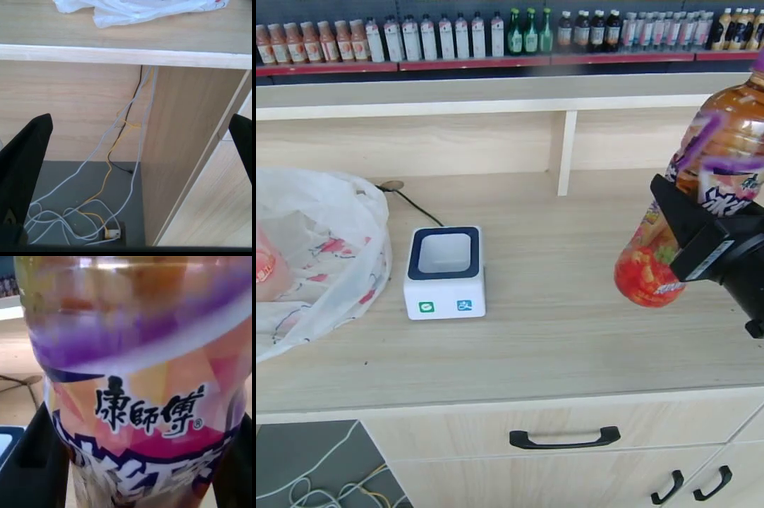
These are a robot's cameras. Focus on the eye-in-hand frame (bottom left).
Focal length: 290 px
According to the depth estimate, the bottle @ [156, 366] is 6.3 centimetres from the camera.
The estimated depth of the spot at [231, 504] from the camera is 8.5 centimetres.
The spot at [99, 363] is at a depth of 6.3 centimetres.
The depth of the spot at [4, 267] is 198.1 centimetres.
